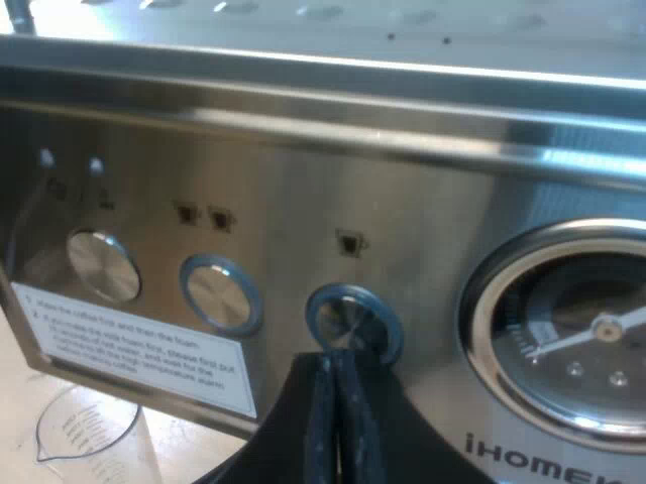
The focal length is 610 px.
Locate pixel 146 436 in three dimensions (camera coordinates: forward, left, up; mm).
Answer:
(330, 98, -97)

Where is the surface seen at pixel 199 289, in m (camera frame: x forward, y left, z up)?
(0.133, 0.029, -0.008)

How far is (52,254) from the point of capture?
0.481ft

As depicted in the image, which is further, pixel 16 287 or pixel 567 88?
pixel 16 287

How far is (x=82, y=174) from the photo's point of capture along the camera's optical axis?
0.128m

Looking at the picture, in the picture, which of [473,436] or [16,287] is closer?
[473,436]

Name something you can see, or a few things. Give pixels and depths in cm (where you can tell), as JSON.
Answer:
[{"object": "clear measuring glass", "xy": [86, 434]}, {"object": "white instruction label", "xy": [132, 354], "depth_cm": 15.6}, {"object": "blue-ringed round button", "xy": [355, 321], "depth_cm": 11.9}, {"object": "pressure gauge", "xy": [590, 333], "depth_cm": 10.5}]

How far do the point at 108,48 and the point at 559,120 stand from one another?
0.077 meters

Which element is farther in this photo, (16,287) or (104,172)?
(16,287)

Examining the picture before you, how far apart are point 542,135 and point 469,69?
0.014m

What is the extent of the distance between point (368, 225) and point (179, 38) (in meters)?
0.046

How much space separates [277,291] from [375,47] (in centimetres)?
5.2

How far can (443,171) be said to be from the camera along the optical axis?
0.317 ft

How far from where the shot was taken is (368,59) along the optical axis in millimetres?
94

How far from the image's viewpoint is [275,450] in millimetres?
79

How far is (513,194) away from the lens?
0.309ft

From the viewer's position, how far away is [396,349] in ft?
0.391

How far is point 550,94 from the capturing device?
8.6 centimetres
